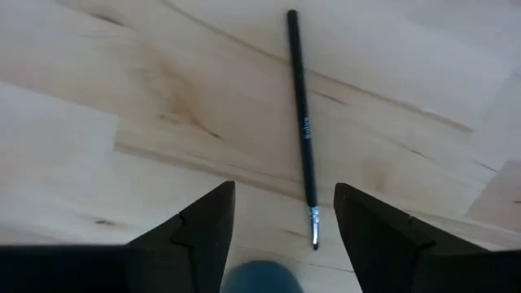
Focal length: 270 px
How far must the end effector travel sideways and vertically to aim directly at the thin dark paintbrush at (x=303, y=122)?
right by 0.012 meters, up by 0.020 meters
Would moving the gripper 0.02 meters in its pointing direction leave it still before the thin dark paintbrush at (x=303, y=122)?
yes
